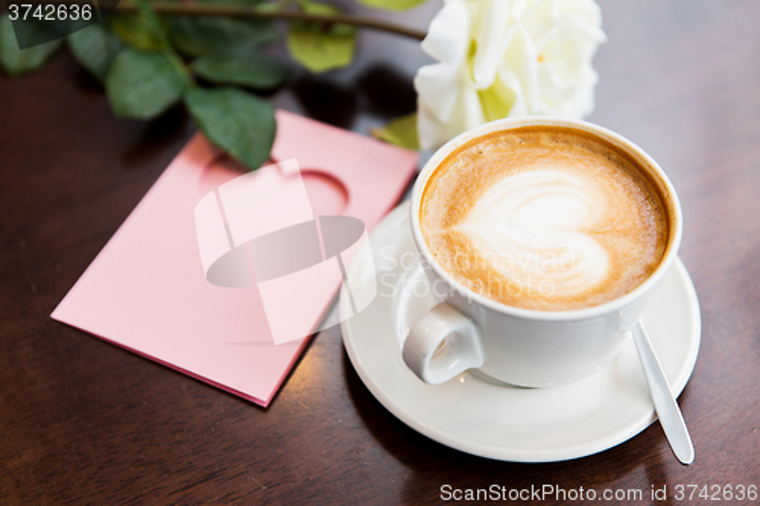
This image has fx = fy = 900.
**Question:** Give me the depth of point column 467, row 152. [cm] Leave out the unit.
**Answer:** 36.3

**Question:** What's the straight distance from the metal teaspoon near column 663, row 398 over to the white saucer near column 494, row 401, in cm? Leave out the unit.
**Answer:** 6.1

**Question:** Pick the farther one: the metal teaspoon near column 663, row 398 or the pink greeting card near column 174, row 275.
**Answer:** pink greeting card

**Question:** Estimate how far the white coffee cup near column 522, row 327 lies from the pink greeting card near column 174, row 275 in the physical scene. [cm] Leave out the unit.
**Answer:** 16.9

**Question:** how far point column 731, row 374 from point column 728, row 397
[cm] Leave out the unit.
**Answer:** 1.1

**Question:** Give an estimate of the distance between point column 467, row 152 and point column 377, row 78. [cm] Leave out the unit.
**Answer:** 13.2

